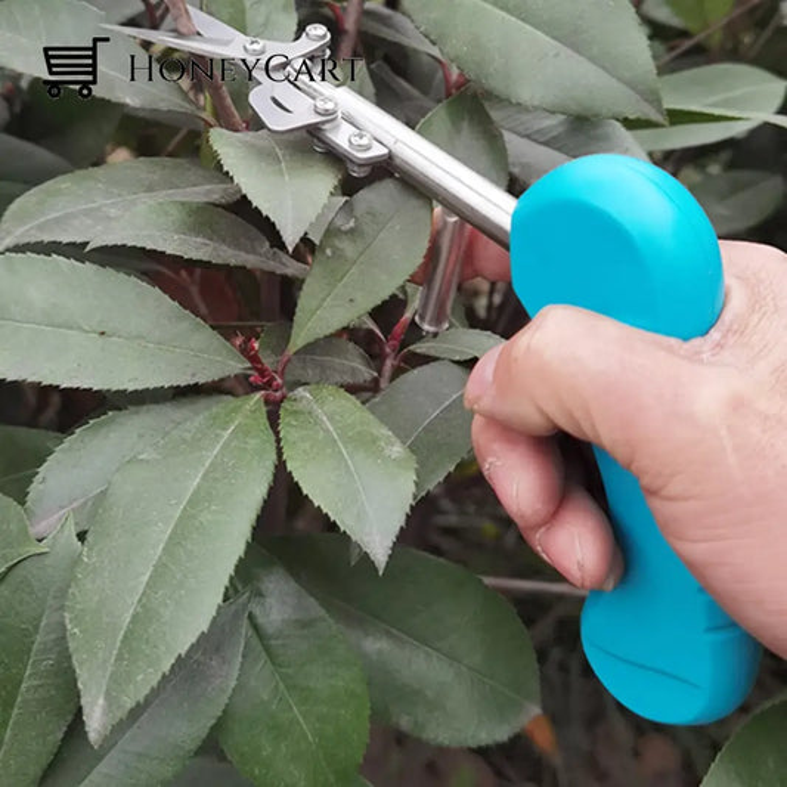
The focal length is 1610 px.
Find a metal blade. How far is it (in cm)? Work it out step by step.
Pixel: (180, 42)
Edge pixels: (102, 25), (235, 52)
Size in pixels = √((235 − 102)² + (52 − 25)²) = 136 px
Real size ≈ 4.0 cm
Depth = focal length × real size ÷ size in pixels = 1610 × 4.0 ÷ 136 = 47.4 cm
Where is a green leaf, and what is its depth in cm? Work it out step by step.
Pixel: (164, 555)
Edge pixels: (87, 733), (253, 396)
Size in pixels = √((253 − 87)² + (733 − 396)²) = 376 px
Real size ≈ 9.7 cm
Depth = focal length × real size ÷ size in pixels = 1610 × 9.7 ÷ 376 = 41.5 cm
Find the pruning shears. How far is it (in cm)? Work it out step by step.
Pixel: (554, 262)
Edge pixels: (318, 25), (755, 675)
Size in pixels = √((755 − 318)² + (675 − 25)²) = 783 px
Real size ≈ 21.0 cm
Depth = focal length × real size ÷ size in pixels = 1610 × 21.0 ÷ 783 = 43.2 cm
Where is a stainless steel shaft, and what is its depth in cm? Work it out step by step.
Pixel: (427, 166)
Edge pixels: (301, 81), (510, 228)
Size in pixels = √((510 − 301)² + (228 − 81)²) = 256 px
Real size ≈ 7.2 cm
Depth = focal length × real size ÷ size in pixels = 1610 × 7.2 ÷ 256 = 45.3 cm
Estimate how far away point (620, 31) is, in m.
0.485
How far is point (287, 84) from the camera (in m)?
0.475
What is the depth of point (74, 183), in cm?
47.8
